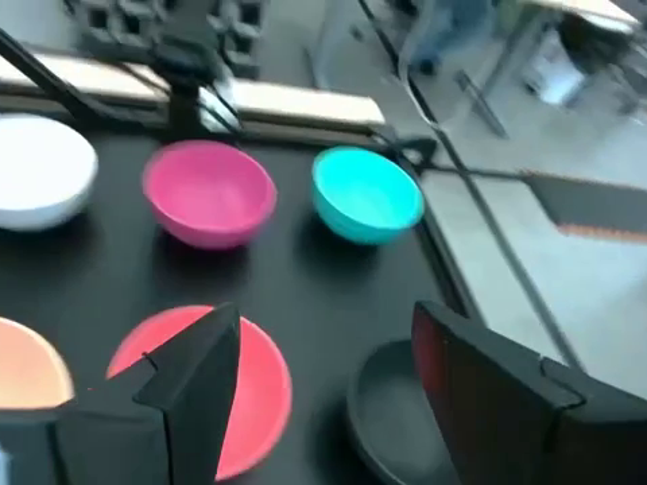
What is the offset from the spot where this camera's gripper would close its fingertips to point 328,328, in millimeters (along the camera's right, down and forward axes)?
(4, 81, 403)

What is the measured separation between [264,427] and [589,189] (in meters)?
2.887

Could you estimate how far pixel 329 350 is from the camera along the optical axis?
1.617 ft

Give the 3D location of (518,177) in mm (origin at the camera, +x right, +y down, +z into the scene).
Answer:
(1091, -369, 2563)

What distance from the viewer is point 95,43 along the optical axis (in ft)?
6.848

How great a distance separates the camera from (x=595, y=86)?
384.1 cm

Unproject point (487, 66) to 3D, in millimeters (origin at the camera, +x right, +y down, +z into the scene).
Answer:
(1087, -1179, 3018)

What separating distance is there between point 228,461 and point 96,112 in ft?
1.689

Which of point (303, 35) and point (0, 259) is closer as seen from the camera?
point (0, 259)

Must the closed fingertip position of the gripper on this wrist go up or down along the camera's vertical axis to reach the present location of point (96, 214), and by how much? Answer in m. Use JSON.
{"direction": "up", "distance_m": 0.053}

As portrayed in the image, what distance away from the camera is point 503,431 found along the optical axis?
72mm

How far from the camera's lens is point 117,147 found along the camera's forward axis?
1.960 feet

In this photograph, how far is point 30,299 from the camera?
420mm

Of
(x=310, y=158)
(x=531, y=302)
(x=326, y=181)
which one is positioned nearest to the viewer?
(x=326, y=181)

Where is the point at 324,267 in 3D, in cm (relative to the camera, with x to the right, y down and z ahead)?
(-0.1, 3.2, 57.0)

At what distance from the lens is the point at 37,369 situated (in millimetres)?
315

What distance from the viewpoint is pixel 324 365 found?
0.478 metres

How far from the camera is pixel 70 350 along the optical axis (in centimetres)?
40.2

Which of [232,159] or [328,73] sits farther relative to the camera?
[328,73]

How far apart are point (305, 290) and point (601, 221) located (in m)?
2.506

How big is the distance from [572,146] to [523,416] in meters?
3.445

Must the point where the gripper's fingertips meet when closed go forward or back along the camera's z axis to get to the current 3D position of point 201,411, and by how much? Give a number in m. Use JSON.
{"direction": "back", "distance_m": 0.038}

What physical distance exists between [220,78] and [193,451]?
2.018 ft

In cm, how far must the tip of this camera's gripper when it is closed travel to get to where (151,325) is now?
31.0

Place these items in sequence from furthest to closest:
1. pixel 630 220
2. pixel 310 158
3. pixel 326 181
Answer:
1. pixel 630 220
2. pixel 310 158
3. pixel 326 181

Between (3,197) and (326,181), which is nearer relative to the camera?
(3,197)

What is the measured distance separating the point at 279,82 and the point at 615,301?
1.948 meters
